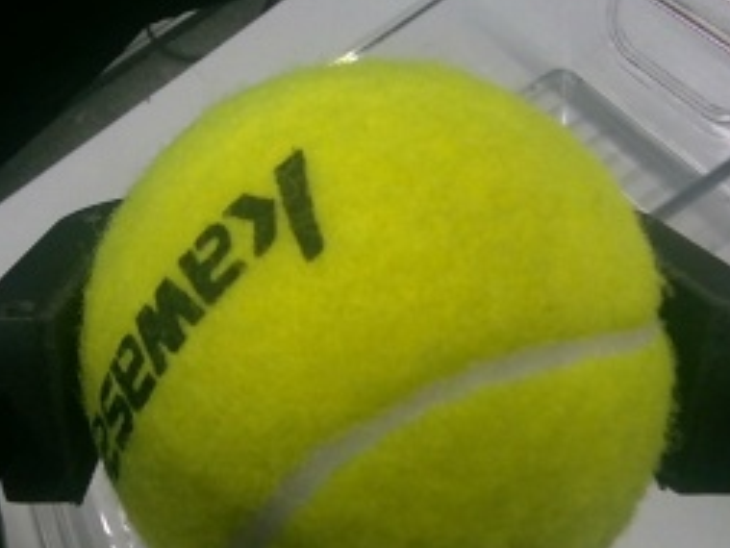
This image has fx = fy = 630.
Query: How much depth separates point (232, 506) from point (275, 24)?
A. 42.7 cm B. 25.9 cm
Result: B
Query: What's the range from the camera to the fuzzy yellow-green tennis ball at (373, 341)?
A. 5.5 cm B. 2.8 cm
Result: A
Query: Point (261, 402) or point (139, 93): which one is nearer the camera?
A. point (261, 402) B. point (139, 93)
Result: A
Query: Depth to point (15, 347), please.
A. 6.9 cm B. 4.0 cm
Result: A
